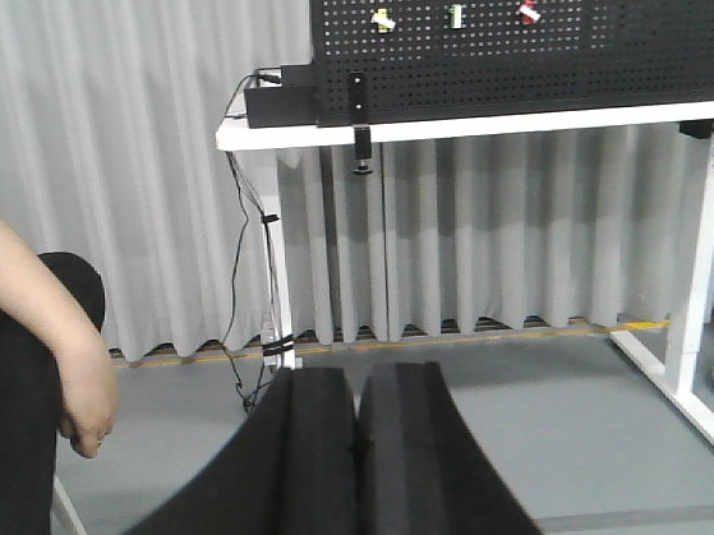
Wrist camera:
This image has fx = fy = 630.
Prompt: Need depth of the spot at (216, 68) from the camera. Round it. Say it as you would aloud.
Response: one hundred seventy-six centimetres

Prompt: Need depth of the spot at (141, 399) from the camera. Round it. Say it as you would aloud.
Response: one hundred eighty-five centimetres

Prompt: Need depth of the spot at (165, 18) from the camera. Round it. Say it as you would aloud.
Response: one hundred sixty-seven centimetres

